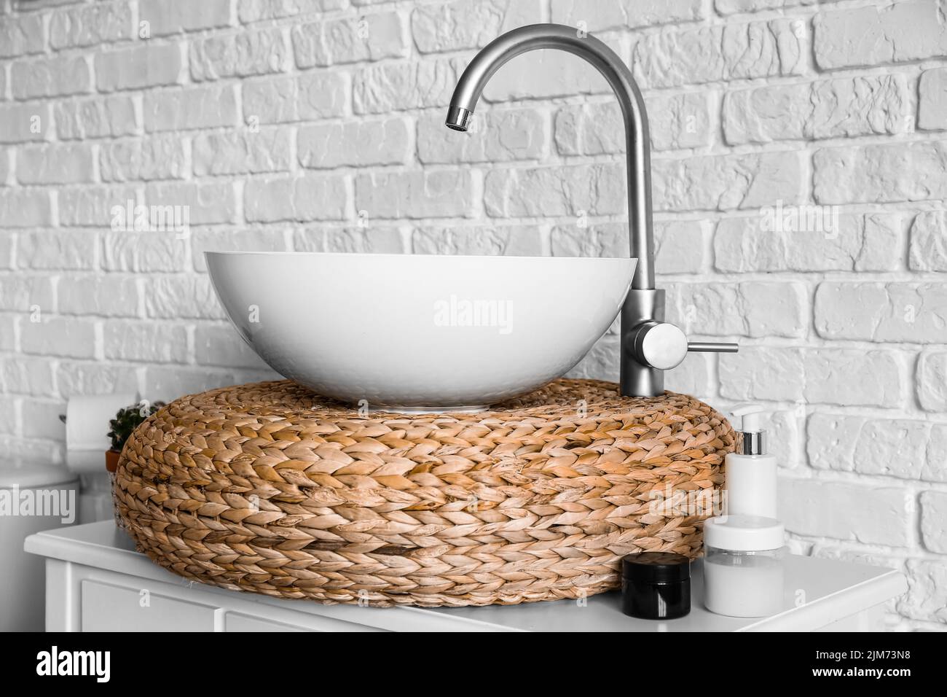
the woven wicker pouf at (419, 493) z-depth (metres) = 1.34
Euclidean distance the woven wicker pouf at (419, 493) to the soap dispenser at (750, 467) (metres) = 0.32
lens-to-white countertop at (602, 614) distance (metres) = 1.37
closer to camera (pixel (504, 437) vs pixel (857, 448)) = pixel (504, 437)
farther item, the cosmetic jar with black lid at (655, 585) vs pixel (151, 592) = pixel (151, 592)
